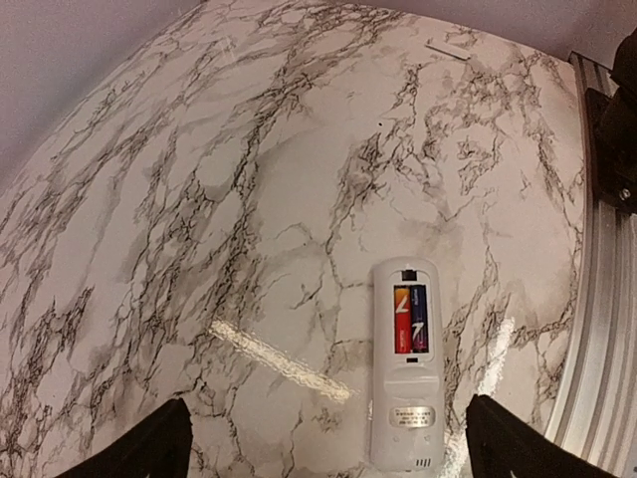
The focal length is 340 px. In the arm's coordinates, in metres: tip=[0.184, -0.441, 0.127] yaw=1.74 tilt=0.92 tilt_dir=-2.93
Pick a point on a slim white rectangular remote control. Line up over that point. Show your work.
Slim white rectangular remote control: pixel (408, 403)
Going straight down, the gripper lands at: (341, 417)
Offset right in the image ~ 0.041 m
Offset up in the image ~ 0.006 m
Image right, in the arm's axes = (cos(yaw), sin(yaw)) = (cos(1.74), sin(1.74)) = (-0.168, 0.986)
Image up, in the arm's axes = (-sin(yaw), cos(yaw)) = (-0.986, -0.168)
Move = offset right * image right + offset up * image up = 0.041 * (-0.168, 0.986) + 0.006 * (-0.986, -0.168) = (-0.013, 0.039) m
Target = tip + move = (0.184, -0.441) + (-0.013, 0.039) = (0.171, -0.402) m
Length of the move = sqrt((-0.013)**2 + 0.039**2) = 0.041 m
Lined up before moving (within 0.02 m)? 0.041 >= 0.02, so no
